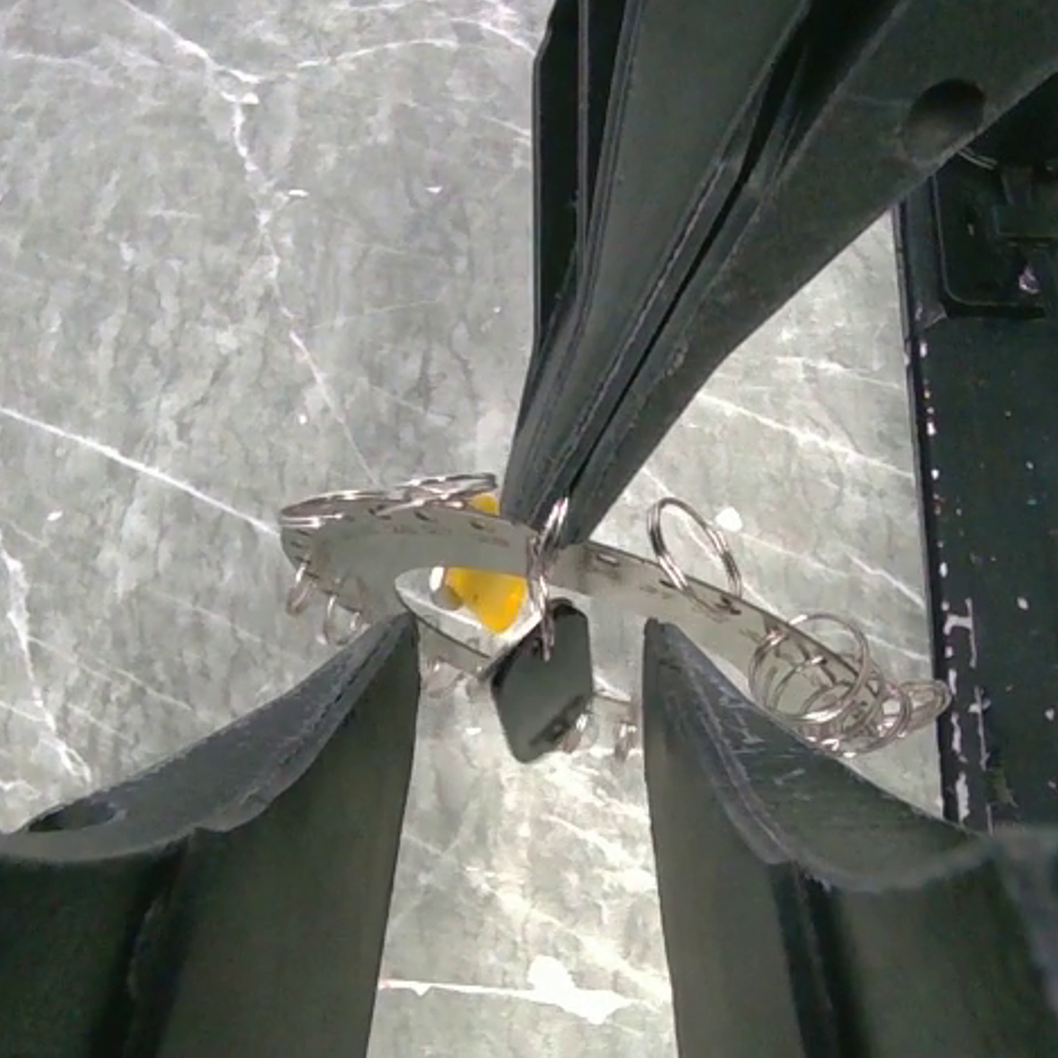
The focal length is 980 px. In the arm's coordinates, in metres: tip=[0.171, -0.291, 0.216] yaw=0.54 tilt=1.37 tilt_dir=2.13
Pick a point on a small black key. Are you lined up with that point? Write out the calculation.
Small black key: pixel (541, 683)
Spot straight below the gripper: (548, 692)
Error right in the picture ~ -0.001 m
Error up in the picture ~ 0.003 m
Picture right, in the arm's axes = (cos(yaw), sin(yaw)) = (cos(0.54), sin(0.54)) = (0.858, 0.514)
Picture up, in the arm's axes = (-sin(yaw), cos(yaw)) = (-0.514, 0.858)
Move = error right * picture right + error up * picture up = -0.001 * (0.858, 0.514) + 0.003 * (-0.514, 0.858) = (-0.002, 0.002) m
New position = tip + move = (0.171, -0.291) + (-0.002, 0.002) = (0.169, -0.289) m
Distance to move = sqrt((-0.002)**2 + 0.002**2) = 0.003 m
Lined up (within 0.02 m)? 0.003 < 0.02, so yes
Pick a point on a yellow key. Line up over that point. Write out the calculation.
Yellow key: pixel (489, 593)
Spot straight below the gripper: (548, 692)
Error right in the picture ~ -0.010 m
Error up in the picture ~ 0.015 m
Picture right, in the arm's axes = (cos(yaw), sin(yaw)) = (cos(0.54), sin(0.54)) = (0.858, 0.514)
Picture up, in the arm's axes = (-sin(yaw), cos(yaw)) = (-0.514, 0.858)
Move = error right * picture right + error up * picture up = -0.010 * (0.858, 0.514) + 0.015 * (-0.514, 0.858) = (-0.016, 0.008) m
New position = tip + move = (0.171, -0.291) + (-0.016, 0.008) = (0.155, -0.283) m
Distance to move = sqrt((-0.016)**2 + 0.008**2) = 0.018 m
Lined up already (within 0.02 m)? 0.018 < 0.02, so yes
